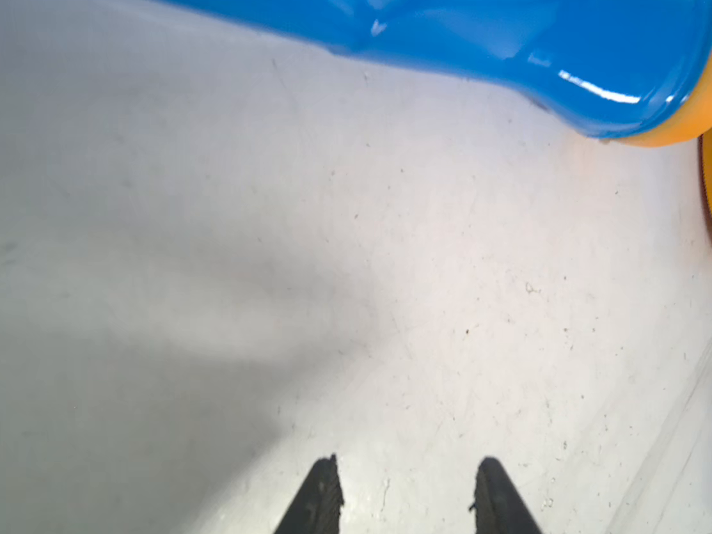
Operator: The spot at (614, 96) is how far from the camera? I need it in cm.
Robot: Close to 12.9 cm.
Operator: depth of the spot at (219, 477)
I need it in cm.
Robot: 10.2 cm or so.
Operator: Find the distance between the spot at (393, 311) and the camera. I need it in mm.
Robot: Roughly 128 mm.
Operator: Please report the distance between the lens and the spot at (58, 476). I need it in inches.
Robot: It's about 3.3 in away.
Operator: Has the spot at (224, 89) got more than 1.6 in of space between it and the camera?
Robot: yes
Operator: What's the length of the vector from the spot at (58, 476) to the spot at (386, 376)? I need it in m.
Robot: It's about 0.077 m.
